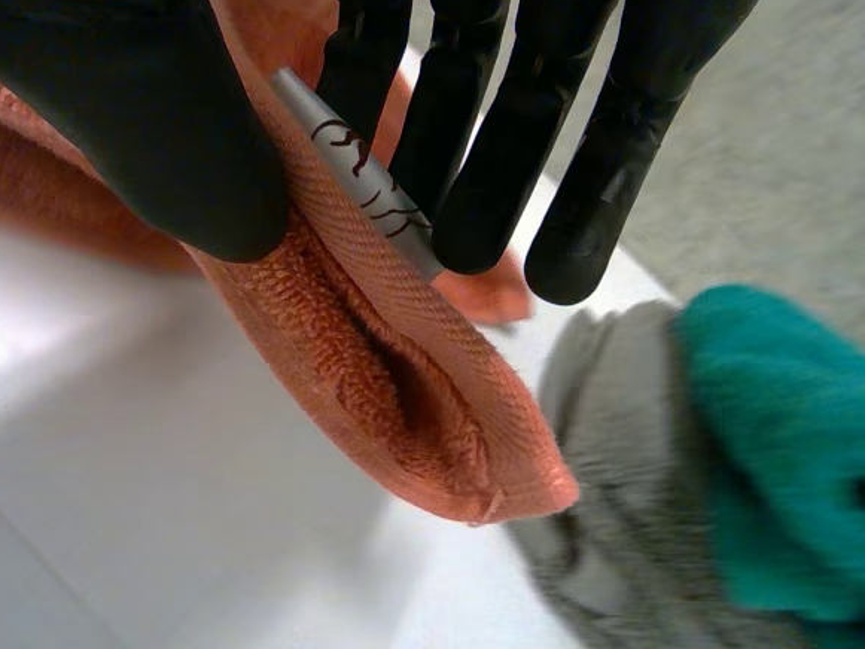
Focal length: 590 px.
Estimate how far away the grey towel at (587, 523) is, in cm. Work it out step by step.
True size ≈ 6.4 cm
Edge pixels: (523, 549), (703, 477)
Apparent size = √((703 − 523)² + (549 − 477)²) = 194 px
Depth = focal length × true size ÷ apparent size = 590 × 6.4 ÷ 194 = 19.5 cm
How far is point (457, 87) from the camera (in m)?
0.13
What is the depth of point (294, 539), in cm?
16.0
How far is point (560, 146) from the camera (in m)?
0.57
